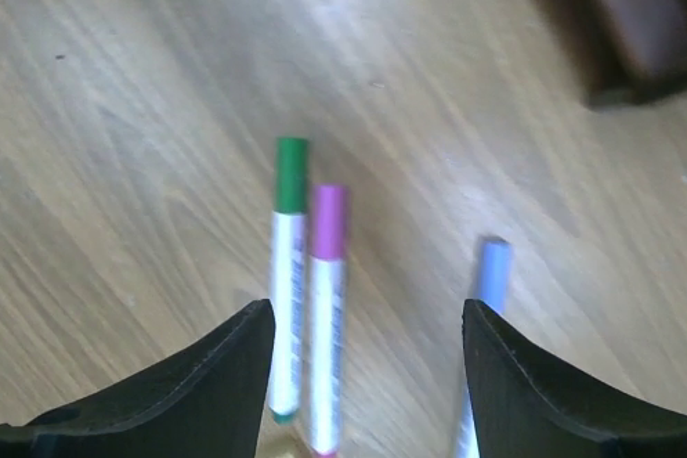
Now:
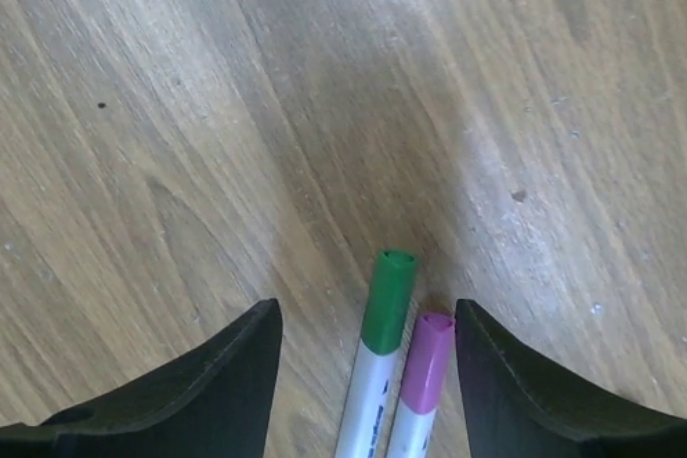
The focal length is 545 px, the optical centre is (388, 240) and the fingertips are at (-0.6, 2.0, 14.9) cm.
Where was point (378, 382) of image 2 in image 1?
[287, 238]
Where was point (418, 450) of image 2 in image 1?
[330, 295]
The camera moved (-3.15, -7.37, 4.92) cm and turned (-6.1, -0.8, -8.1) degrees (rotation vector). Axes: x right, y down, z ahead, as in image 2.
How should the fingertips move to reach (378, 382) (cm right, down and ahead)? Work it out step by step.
Match in image 1: (287, 238)
Lens distortion: small
Corrected for the turn = (287, 238) rotated by (6.1, 0.8, 8.1) degrees = (300, 166)
Disparity in y = 166 - 382 = -216 px
Pixels from centre = 166 - 240 = -74 px
Depth = (focal length × move down - pixels from centre × move ahead) / disparity = (545 × (-7.37) - (-74) × 4.92) / (-216) = (-4016.65 - (-364.08)) / (-216) = -3652.57 / (-216) = 16.9 cm
Right of the camera = (x - centre x) × depth / focal length = (378 - 388) × 16.9 / 545 = -0.3 cm
Down from the camera = (y - centre y) × depth / focal length = (382 - 240) × 16.9 / 545 = 4.4 cm
From the fingertips = (right, down, depth) - fingertips = (-0.3, 4.4, 16.9) - (-0.6, 2.0, 14.9) = (0.3, 2.4, 2.0) cm
Would closing now pinch that exact spot? no
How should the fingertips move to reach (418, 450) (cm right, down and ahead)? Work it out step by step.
Match in image 1: (330, 295)
Lens distortion: small
Corrected for the turn = (330, 295) rotated by (6.1, 0.8, 8.1) degrees = (335, 229)
Disparity in y = 229 - 450 = -221 px
Pixels from centre = 229 - 240 = -11 px
Depth = (focal length × move down - pixels from centre × move ahead) / disparity = (545 × (-7.37) - (-11) × 4.92) / (-221) = (-4016.65 - (-54.12)) / (-221) = -3962.53 / (-221) = 17.9 cm
Right of the camera = (x - centre x) × depth / focal length = (418 - 388) × 17.9 / 545 = 1.0 cm
Down from the camera = (y - centre y) × depth / focal length = (450 - 240) × 17.9 / 545 = 6.9 cm
From the fingertips = (right, down, depth) - fingertips = (1.0, 6.9, 17.9) - (-0.6, 2.0, 14.9) = (1.6, 4.9, 3.0) cm
Would closing now pinch that exact spot? no
